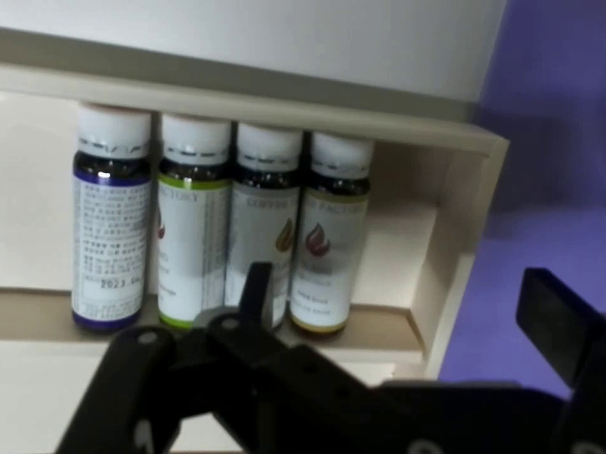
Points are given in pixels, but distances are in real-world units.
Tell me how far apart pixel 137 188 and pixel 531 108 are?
15.1cm

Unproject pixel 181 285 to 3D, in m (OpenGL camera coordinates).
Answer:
(-0.045, -0.022, -0.172)

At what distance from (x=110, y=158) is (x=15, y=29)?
0.050m

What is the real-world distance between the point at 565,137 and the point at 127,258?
0.176 metres

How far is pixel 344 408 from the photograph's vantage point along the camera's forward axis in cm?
8.0

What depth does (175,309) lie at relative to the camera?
176 millimetres

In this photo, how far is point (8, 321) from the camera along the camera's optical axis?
0.177 meters

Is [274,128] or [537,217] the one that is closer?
[274,128]

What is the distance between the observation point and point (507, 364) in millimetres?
232

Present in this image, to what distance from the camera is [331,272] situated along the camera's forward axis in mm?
177

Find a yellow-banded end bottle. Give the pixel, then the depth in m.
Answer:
[329, 252], 0.173 m

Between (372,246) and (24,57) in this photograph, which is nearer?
(24,57)

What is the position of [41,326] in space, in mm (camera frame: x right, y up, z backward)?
(-98, -38, -177)

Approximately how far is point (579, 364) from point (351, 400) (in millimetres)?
80

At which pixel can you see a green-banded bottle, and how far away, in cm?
[194,246], 16.6 cm

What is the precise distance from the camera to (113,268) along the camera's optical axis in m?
0.162

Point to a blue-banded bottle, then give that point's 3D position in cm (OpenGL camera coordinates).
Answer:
(112, 239), at (-6.4, -0.4, -15.8)

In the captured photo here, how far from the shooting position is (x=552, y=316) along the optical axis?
0.137 metres

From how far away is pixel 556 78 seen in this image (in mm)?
177

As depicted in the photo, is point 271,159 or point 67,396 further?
point 67,396
